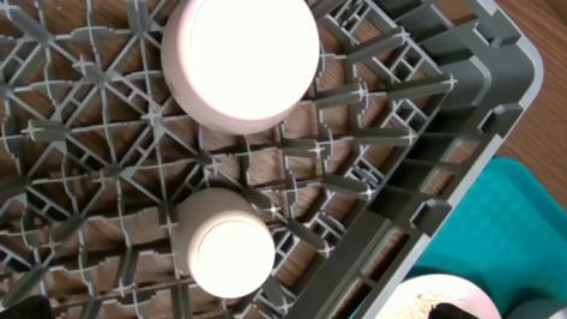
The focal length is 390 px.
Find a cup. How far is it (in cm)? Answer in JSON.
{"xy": [225, 246], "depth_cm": 24.2}
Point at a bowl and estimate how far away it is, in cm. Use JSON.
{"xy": [241, 46], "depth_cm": 25.4}
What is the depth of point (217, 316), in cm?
35.8
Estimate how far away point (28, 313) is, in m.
0.085
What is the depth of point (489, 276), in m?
0.427
